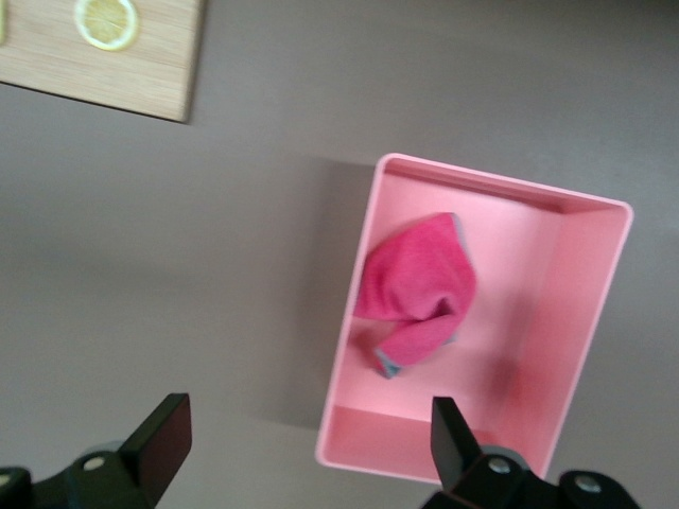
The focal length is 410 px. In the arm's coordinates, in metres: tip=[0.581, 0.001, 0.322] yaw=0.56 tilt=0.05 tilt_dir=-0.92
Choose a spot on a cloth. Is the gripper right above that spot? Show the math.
Cloth: pixel (419, 298)
Spot straight below the gripper: (328, 260)
Error right in the image ~ 0.097 m
Error up in the image ~ -0.033 m
Image right, in the arm's axes = (cos(yaw), sin(yaw)) = (cos(0.56), sin(0.56)) = (0.847, 0.531)
Image up, in the arm's axes = (-sin(yaw), cos(yaw)) = (-0.531, 0.847)
Move = error right * image right + error up * image up = 0.097 * (0.847, 0.531) + (-0.033) * (-0.531, 0.847) = (0.100, 0.024) m
Target = tip + move = (0.581, 0.001) + (0.100, 0.024) = (0.681, 0.025) m
Length of the move = sqrt(0.100**2 + 0.024**2) = 0.103 m
Lined up (within 0.02 m)? 0.103 >= 0.02, so no
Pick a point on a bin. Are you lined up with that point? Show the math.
Bin: pixel (594, 308)
Spot straight below the gripper: (328, 260)
Error right in the image ~ 0.264 m
Error up in the image ~ -0.035 m
Image right, in the arm's axes = (cos(yaw), sin(yaw)) = (cos(0.56), sin(0.56)) = (0.847, 0.531)
Image up, in the arm's axes = (-sin(yaw), cos(yaw)) = (-0.531, 0.847)
Move = error right * image right + error up * image up = 0.264 * (0.847, 0.531) + (-0.035) * (-0.531, 0.847) = (0.242, 0.111) m
Target = tip + move = (0.581, 0.001) + (0.242, 0.111) = (0.823, 0.112) m
Length of the move = sqrt(0.242**2 + 0.111**2) = 0.266 m
Lined up (within 0.02 m)? 0.266 >= 0.02, so no
